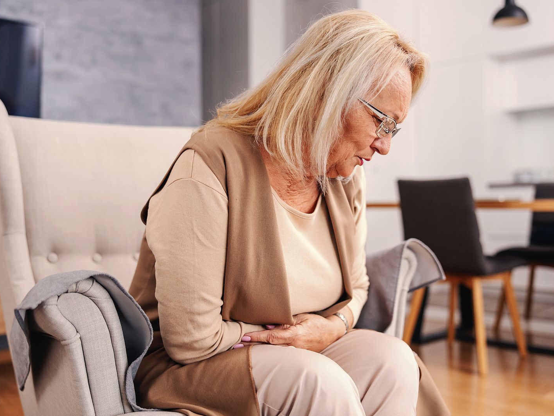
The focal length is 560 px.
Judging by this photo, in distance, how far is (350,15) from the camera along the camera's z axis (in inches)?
42.9

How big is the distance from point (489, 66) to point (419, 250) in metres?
4.20

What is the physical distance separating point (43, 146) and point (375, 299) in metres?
0.88

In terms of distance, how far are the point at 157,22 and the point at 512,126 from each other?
344cm

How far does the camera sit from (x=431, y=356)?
106 inches

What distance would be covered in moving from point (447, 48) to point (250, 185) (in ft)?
15.5

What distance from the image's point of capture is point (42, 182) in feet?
4.40

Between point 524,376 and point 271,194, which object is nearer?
point 271,194

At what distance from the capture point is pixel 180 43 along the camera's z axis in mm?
3883

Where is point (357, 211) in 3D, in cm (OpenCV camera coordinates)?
(19, 1, 130)

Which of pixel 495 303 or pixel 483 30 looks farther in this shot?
pixel 483 30

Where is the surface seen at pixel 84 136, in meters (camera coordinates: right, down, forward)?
(-0.50, -0.18, 1.45)

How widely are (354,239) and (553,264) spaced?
2242mm

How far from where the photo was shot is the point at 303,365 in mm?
895

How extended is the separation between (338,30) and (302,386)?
647 millimetres

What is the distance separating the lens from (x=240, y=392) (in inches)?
35.2

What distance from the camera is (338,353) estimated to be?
43.1 inches

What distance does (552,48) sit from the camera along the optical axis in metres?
4.76

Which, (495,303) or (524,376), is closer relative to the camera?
(524,376)

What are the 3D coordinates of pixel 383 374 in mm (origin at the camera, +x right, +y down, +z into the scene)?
(194, 302, 1015)

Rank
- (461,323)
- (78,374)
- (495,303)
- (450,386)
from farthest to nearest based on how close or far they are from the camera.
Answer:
(495,303)
(461,323)
(450,386)
(78,374)

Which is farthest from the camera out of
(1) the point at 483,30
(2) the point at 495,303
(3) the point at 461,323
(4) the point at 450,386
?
(1) the point at 483,30

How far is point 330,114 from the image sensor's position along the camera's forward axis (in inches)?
40.5
